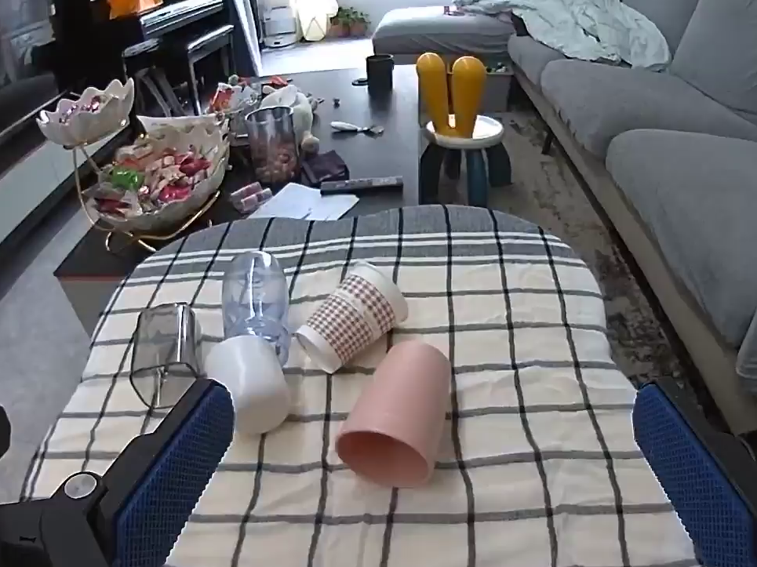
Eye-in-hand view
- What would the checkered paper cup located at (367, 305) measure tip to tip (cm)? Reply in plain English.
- around 10.3 cm
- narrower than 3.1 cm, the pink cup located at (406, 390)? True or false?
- false
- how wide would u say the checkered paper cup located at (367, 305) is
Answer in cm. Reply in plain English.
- Approximately 6.1 cm.
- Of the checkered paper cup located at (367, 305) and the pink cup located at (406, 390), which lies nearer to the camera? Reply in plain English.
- Should be the pink cup.
